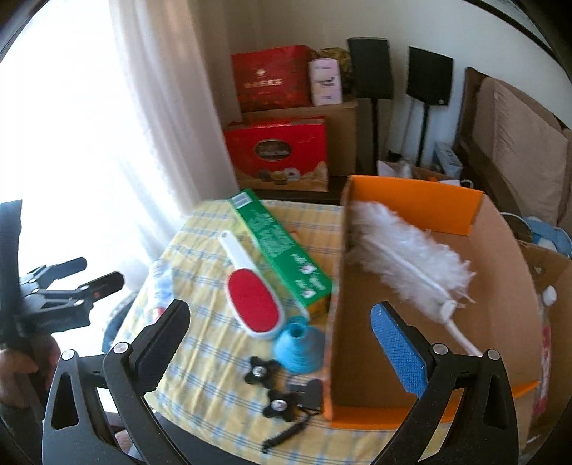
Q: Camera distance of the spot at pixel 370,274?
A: 275 millimetres.
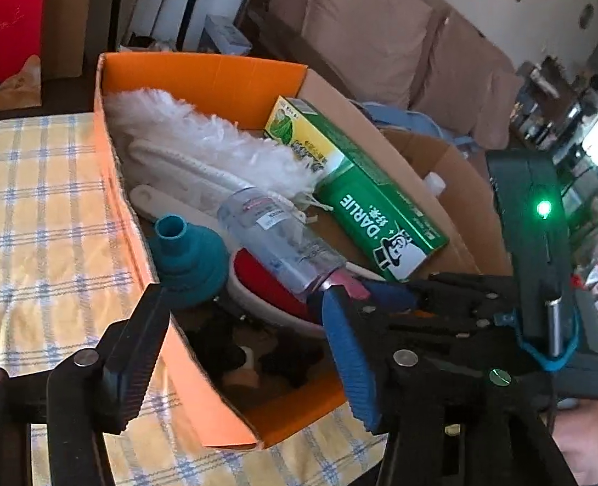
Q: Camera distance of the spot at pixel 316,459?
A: 202 millimetres.
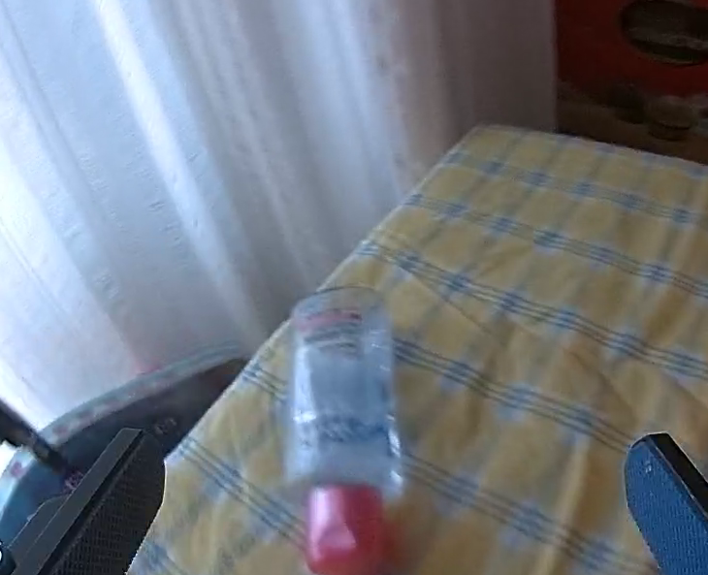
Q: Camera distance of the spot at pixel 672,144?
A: 589 millimetres.
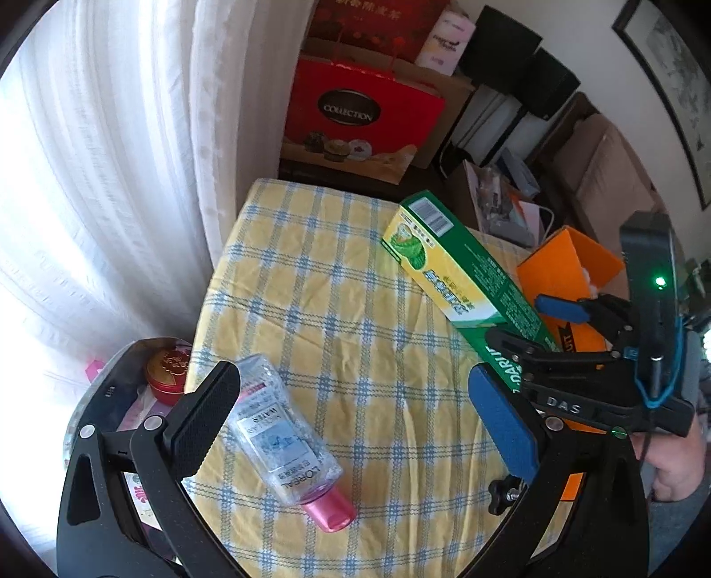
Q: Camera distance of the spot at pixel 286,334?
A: 192 millimetres.
